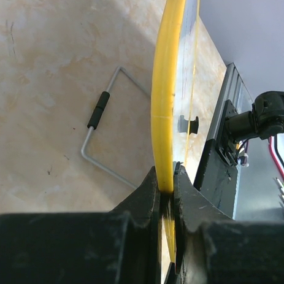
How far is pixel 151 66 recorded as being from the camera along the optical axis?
1.303ft

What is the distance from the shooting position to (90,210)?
0.246 m

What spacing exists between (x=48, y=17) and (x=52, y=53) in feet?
0.143

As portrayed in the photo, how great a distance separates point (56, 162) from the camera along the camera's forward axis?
0.769 feet

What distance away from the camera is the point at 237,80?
745 mm

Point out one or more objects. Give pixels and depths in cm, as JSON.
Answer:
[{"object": "whiteboard", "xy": [169, 85], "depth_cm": 7.6}]

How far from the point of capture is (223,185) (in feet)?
1.541

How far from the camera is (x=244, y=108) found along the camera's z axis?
0.722 meters

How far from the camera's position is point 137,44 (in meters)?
0.386

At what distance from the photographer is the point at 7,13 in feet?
0.784

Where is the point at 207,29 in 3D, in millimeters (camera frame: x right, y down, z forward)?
(198, -344, 708)

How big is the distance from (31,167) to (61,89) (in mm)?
90

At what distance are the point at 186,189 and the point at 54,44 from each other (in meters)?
0.240

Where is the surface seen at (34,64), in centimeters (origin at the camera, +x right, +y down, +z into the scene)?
(-10.5, -7.6, 24.5)

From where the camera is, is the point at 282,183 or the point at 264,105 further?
the point at 282,183

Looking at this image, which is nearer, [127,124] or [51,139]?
[51,139]

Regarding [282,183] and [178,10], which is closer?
[178,10]

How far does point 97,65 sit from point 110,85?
29mm
